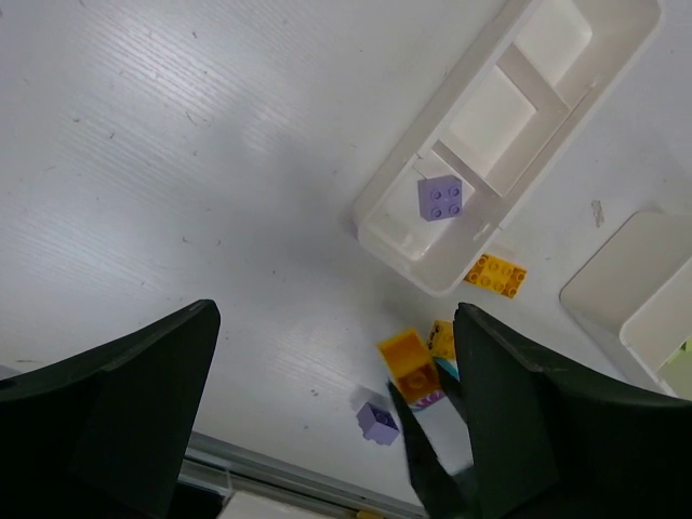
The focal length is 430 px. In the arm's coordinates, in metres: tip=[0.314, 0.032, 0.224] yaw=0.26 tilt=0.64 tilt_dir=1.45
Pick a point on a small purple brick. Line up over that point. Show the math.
Small purple brick: pixel (438, 194)
Where the gripper would land: (270, 210)
Offset right in the picture ≈ 0.134 m
Offset up in the picture ≈ 0.013 m
Picture right, in the arm's axes = (cos(yaw), sin(yaw)) = (cos(0.26), sin(0.26)) = (0.966, 0.257)
Picture up, in the arm's axes = (-sin(yaw), cos(yaw)) = (-0.257, 0.966)
Move = offset right × picture right + offset up × picture up = 0.134 × (0.966, 0.257) + 0.013 × (-0.257, 0.966) = (0.126, 0.047) m
Target = tip + move = (0.314, 0.032) + (0.126, 0.047) = (0.440, 0.079) m
Length of the move = √(0.126² + 0.047²) = 0.134 m
Lined up to begin with (within 0.02 m)? 0.134 ≥ 0.02, so no
